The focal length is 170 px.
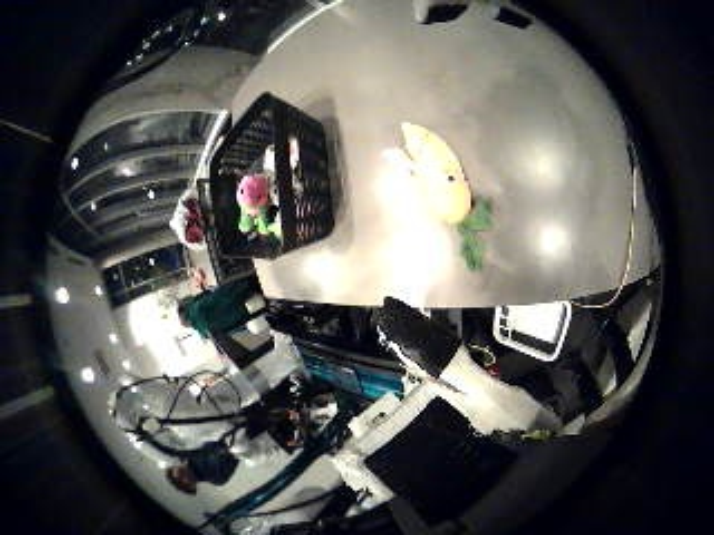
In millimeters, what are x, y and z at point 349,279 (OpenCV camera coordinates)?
(-13, 37, 364)

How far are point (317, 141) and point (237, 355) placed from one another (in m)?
0.900

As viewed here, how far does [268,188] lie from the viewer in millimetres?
290

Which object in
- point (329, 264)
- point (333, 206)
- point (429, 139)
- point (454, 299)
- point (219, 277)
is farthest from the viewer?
point (219, 277)

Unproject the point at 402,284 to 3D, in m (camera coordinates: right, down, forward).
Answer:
(0.087, 0.039, 0.299)

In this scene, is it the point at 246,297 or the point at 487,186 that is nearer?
the point at 487,186

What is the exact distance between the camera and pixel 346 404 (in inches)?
21.05

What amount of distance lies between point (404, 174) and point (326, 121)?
0.698 feet

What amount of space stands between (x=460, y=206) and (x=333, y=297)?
0.331 metres

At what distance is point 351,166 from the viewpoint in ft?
0.943

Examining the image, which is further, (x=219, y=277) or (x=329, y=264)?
(x=219, y=277)

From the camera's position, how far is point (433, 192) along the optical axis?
182 millimetres

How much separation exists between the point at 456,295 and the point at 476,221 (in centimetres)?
12.8

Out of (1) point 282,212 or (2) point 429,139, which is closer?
(2) point 429,139

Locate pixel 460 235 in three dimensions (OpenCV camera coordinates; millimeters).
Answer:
(159, -42, 225)

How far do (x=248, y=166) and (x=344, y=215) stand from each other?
428 mm

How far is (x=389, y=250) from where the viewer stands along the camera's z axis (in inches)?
11.67

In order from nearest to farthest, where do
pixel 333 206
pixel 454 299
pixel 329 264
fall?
pixel 454 299 < pixel 333 206 < pixel 329 264

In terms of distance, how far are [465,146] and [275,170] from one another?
0.897 feet

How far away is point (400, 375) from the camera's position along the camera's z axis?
0.283 meters

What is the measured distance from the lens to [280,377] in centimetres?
41.8

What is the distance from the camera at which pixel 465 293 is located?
9.52 inches

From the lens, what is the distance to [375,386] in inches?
13.12
